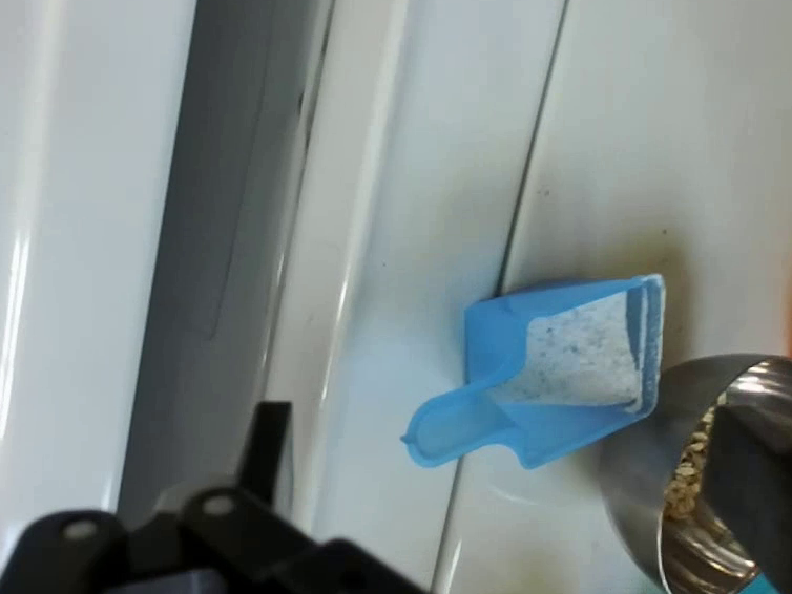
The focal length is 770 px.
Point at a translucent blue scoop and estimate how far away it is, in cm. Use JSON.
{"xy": [566, 336], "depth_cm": 30.7}
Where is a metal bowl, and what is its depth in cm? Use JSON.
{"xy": [687, 553], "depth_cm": 35.7}
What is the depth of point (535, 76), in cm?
29.6
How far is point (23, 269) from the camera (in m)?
0.208
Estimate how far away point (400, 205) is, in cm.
27.7
